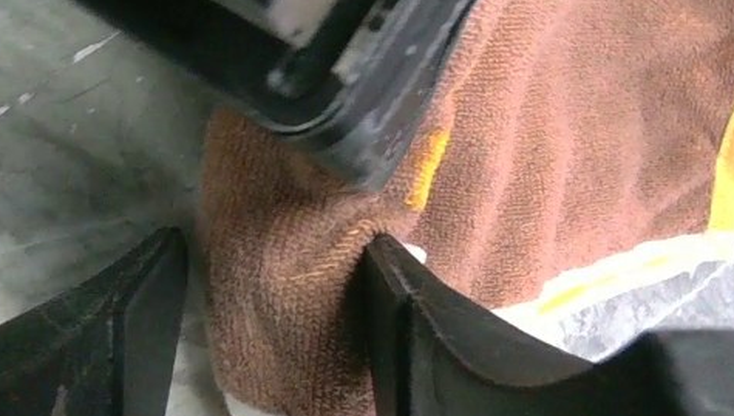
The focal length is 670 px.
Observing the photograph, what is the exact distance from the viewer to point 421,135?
148 mm

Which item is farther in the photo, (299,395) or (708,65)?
(708,65)

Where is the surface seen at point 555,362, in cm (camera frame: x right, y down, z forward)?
(2.0, 1.7, 7.8)

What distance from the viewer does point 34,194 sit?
0.427 feet

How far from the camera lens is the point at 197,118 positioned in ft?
0.486

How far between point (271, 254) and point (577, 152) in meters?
0.102

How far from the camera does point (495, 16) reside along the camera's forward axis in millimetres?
153

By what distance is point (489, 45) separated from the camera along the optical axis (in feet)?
0.523

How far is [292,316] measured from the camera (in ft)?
0.447

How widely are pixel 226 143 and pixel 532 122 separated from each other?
0.087 meters

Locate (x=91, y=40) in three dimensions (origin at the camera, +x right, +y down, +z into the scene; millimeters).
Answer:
(-57, -34, 131)

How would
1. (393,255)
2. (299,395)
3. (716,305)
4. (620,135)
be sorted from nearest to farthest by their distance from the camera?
1. (393,255)
2. (299,395)
3. (620,135)
4. (716,305)

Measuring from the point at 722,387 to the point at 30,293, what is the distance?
131 mm

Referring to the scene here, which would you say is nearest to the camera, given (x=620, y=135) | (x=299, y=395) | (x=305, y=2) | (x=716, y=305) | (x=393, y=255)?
(x=305, y=2)

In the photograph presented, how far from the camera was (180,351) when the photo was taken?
0.157m

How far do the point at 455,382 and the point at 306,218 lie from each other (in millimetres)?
71

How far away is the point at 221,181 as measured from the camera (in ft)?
0.438

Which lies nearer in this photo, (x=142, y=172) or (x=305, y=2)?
(x=305, y=2)

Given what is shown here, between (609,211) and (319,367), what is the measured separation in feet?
0.357

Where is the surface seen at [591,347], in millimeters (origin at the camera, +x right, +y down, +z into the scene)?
(79, 49, 253)

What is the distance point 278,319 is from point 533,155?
8.6 centimetres

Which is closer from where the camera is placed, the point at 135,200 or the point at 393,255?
the point at 393,255

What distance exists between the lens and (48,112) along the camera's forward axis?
129 millimetres
